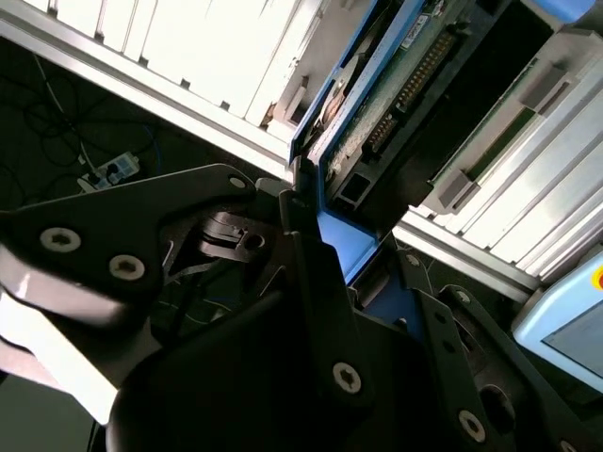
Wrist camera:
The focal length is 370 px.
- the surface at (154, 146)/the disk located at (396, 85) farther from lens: surface at (154, 146)
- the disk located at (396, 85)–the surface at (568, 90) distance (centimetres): 26.5
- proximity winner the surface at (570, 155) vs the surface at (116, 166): surface at (570, 155)
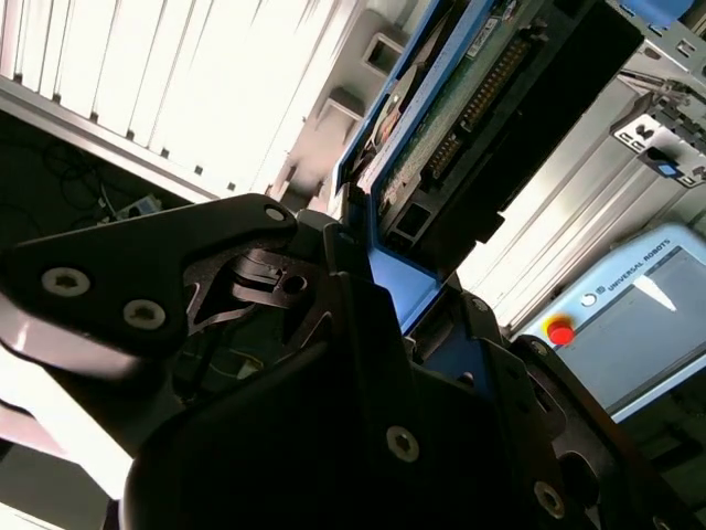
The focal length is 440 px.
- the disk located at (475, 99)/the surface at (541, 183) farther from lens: surface at (541, 183)
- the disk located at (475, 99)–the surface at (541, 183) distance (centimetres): 40.3
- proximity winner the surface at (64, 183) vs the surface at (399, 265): surface at (399, 265)
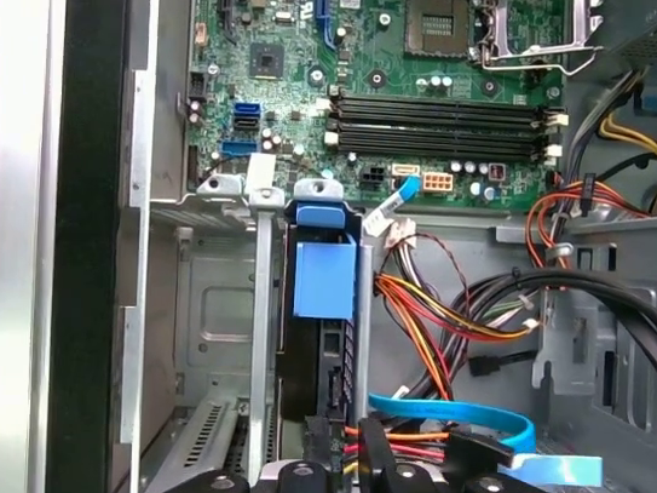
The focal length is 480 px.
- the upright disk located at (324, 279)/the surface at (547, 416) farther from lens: surface at (547, 416)
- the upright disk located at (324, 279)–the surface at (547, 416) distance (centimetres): 24.5
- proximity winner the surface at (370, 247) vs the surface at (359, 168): surface at (370, 247)
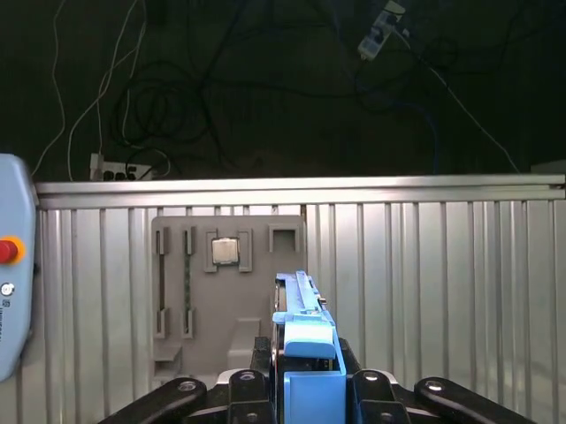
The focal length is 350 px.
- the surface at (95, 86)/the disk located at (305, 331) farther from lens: surface at (95, 86)
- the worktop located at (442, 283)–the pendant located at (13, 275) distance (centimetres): 57.0
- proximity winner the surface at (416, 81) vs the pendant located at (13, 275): pendant located at (13, 275)
